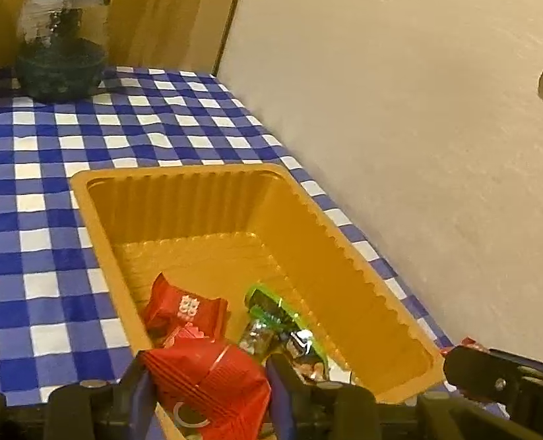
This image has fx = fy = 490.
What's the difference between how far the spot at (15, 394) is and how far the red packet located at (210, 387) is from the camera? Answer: The gap is 14.9 centimetres.
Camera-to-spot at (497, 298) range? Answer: That's 42.2 centimetres.
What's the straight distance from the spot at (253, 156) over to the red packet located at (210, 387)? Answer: Roughly 51.6 centimetres in a straight line.
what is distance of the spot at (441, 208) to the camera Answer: Roughly 47.5 centimetres from the viewpoint.
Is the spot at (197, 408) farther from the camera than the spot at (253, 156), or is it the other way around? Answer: The spot at (253, 156) is further.
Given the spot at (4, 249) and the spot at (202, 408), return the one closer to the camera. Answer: The spot at (202, 408), I think.
